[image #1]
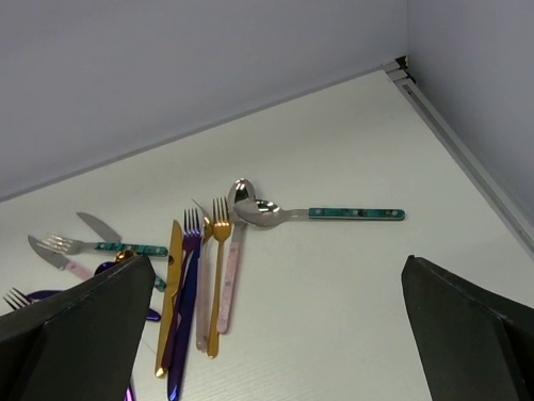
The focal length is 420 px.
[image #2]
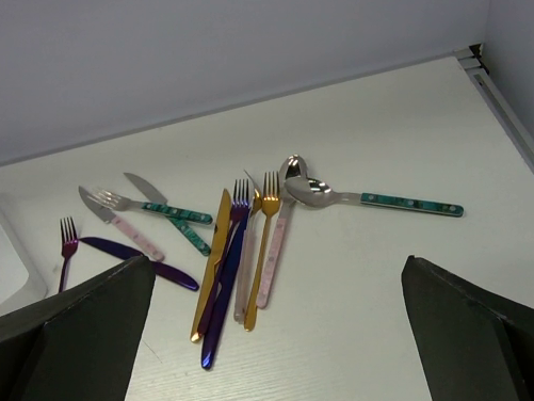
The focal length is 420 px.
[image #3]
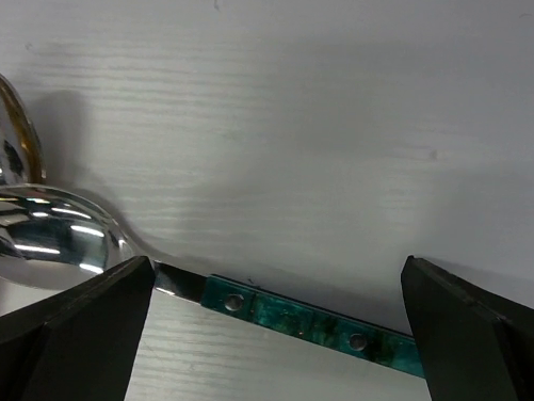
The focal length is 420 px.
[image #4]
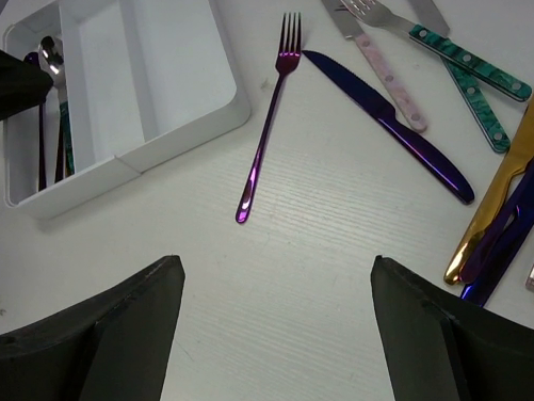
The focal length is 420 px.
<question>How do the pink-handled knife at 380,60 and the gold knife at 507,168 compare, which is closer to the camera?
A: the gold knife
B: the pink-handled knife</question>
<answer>A</answer>
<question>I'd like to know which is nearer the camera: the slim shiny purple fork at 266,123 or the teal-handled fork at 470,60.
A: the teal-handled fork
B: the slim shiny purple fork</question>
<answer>A</answer>
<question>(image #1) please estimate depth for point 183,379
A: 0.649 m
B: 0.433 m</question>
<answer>B</answer>
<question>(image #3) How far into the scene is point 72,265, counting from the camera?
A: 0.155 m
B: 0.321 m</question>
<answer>A</answer>
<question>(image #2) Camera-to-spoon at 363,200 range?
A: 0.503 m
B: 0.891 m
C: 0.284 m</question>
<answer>A</answer>
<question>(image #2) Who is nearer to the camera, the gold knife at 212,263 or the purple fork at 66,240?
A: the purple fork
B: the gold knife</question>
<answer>B</answer>
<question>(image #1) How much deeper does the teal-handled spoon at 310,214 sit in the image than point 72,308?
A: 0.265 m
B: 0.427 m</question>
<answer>B</answer>
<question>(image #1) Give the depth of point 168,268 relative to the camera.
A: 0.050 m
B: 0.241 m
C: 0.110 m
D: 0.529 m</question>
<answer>D</answer>
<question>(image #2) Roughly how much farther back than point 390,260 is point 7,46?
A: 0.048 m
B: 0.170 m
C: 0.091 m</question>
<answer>B</answer>
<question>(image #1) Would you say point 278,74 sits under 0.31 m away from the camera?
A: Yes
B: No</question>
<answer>B</answer>
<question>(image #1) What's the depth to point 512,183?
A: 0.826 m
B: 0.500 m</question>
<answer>B</answer>
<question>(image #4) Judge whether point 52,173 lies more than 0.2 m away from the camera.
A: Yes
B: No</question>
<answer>A</answer>
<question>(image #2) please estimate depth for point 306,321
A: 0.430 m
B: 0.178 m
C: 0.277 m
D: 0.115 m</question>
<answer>A</answer>
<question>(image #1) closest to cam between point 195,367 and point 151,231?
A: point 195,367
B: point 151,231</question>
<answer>A</answer>
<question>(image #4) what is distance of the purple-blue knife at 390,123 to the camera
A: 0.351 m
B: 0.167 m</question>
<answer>A</answer>
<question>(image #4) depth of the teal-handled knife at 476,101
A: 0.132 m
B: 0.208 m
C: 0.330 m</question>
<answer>C</answer>
